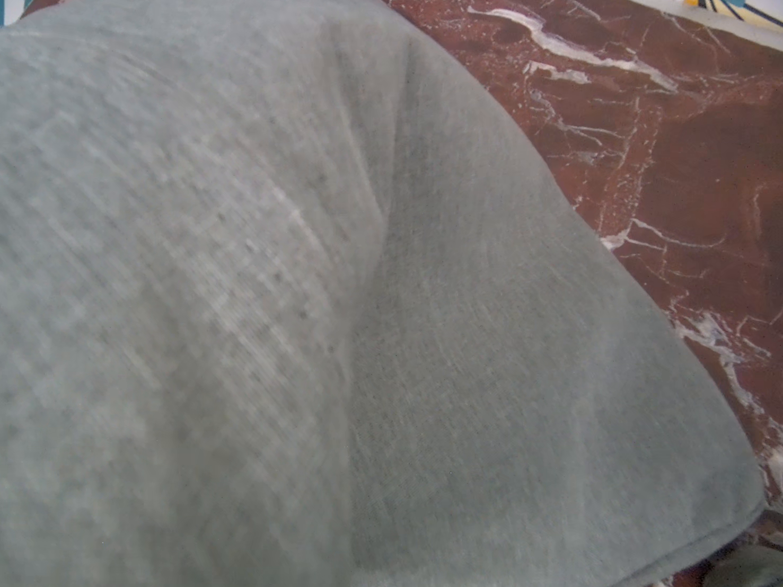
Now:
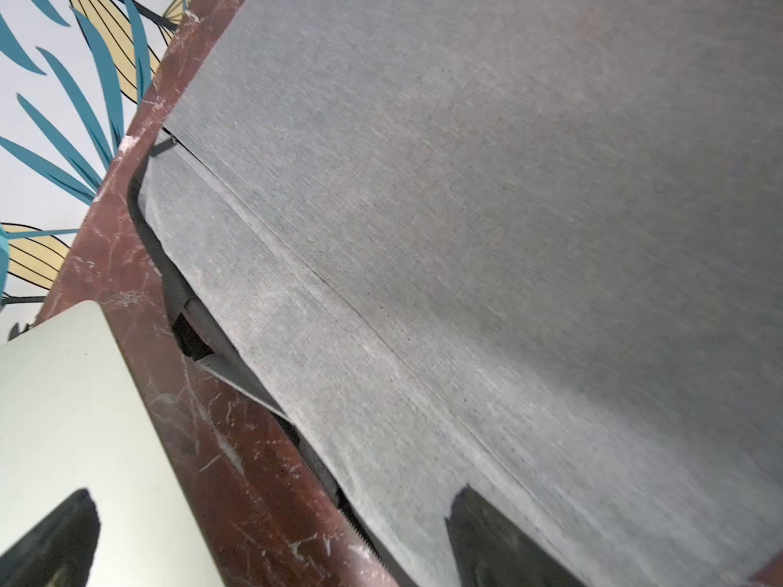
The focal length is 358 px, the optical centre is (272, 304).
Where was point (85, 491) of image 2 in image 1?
moved
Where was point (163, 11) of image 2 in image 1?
out of view
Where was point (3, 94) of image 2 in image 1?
out of view
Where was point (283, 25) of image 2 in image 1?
out of view
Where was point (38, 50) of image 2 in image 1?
out of view
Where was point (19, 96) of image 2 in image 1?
out of view
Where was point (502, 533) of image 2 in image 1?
on the gripper
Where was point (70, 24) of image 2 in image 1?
out of view
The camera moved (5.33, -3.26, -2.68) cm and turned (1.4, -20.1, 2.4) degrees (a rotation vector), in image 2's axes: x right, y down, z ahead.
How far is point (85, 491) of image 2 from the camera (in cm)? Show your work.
In image 1: it moved, so can't triangulate
Estimated depth ≈ 9.3 cm
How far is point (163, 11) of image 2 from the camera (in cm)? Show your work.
In image 1: out of view, so can't triangulate
Estimated depth ≈ 43.8 cm
